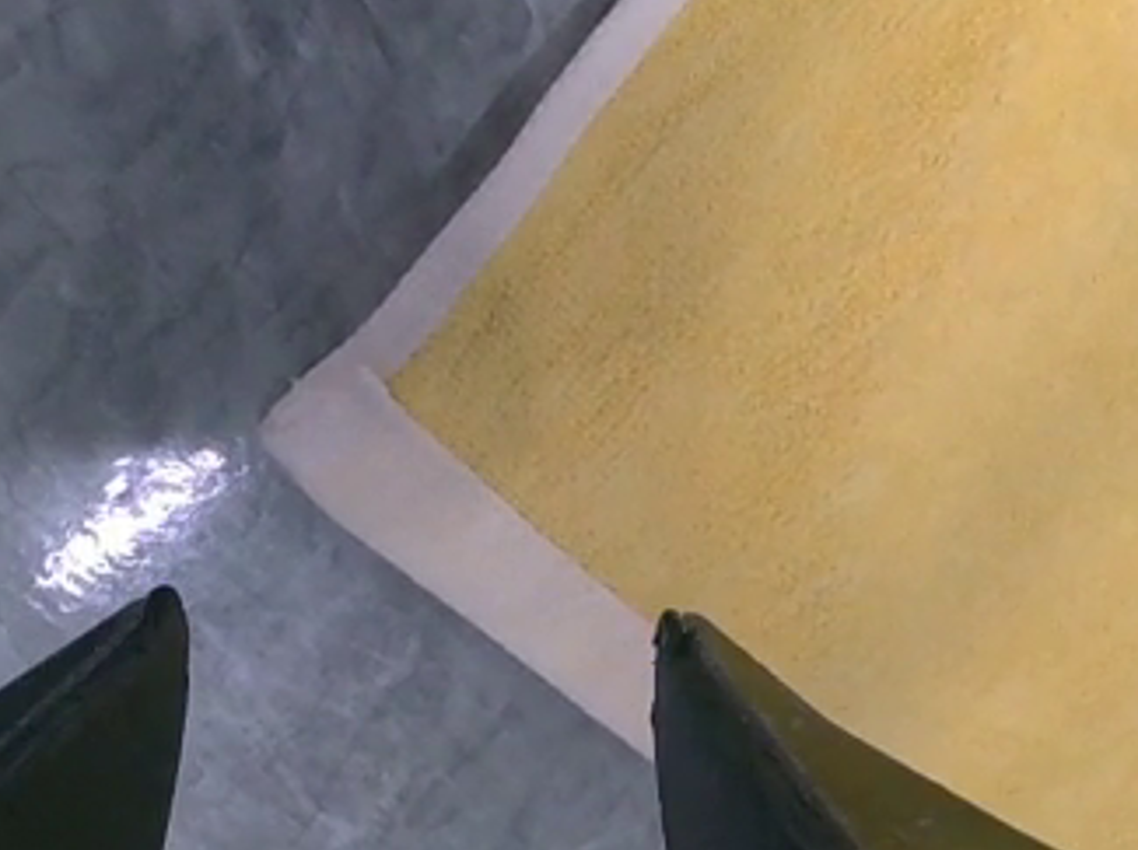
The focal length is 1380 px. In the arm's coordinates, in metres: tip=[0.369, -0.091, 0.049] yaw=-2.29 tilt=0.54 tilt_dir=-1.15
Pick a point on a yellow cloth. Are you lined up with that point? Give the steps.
Yellow cloth: at (1055, 306)
Spot straight below the gripper: (361, 498)
Offset right in the picture ≈ 0.102 m
Offset up in the picture ≈ 0.020 m
Picture right, in the arm's axes = (cos(yaw), sin(yaw)) = (cos(-2.29), sin(-2.29)) = (-0.659, -0.752)
Picture up, in the arm's axes = (-sin(yaw), cos(yaw)) = (0.752, -0.659)
Move = offset right · picture right + offset up · picture up = 0.102 · (-0.659, -0.752) + 0.020 · (0.752, -0.659) = (-0.052, -0.090) m
New position = tip + move = (0.369, -0.091) + (-0.052, -0.090) = (0.317, -0.181) m
Length of the move = √((-0.052)² + (-0.090)²) = 0.104 m
Lined up (within 0.02 m)? 0.104 ≥ 0.02, so no
